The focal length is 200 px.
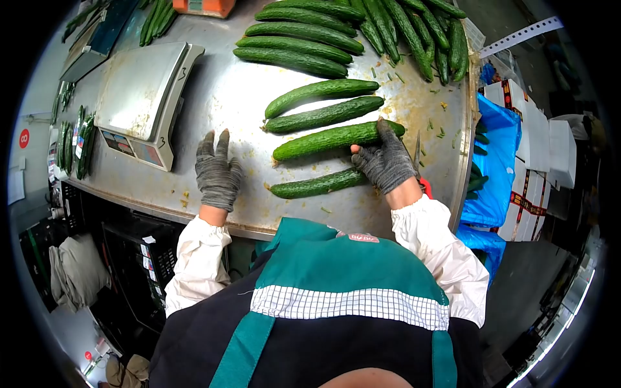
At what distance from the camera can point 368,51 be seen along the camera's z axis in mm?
358

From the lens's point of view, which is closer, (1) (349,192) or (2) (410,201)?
(2) (410,201)

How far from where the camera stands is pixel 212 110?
391 mm

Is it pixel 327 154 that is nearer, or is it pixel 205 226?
pixel 205 226

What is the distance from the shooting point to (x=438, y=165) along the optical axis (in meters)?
0.406

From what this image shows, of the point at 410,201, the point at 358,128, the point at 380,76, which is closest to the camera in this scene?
the point at 410,201

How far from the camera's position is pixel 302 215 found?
0.432m

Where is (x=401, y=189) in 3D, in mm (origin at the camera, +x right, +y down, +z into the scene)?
(139, -9, 282)

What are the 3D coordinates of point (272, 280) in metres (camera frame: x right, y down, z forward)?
(-0.040, 0.089, 0.193)

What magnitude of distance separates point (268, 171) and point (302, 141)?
0.123m

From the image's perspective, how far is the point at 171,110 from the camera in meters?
0.319

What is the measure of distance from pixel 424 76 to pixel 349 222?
1.336ft

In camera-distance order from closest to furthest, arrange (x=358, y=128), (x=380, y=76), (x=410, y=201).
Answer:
(x=410, y=201) → (x=358, y=128) → (x=380, y=76)

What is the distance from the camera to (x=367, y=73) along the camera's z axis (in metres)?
0.371

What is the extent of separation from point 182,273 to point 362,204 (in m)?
0.384

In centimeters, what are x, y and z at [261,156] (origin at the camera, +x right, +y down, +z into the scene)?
(-10.4, -8.3, 41.1)

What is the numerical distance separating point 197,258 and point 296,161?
0.272 meters

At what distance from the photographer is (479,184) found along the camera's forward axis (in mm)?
628

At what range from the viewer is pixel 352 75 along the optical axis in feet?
1.220

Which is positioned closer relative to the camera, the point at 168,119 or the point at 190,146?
the point at 168,119

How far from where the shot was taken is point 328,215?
433 millimetres

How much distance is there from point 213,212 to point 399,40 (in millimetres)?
561

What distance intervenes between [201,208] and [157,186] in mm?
262
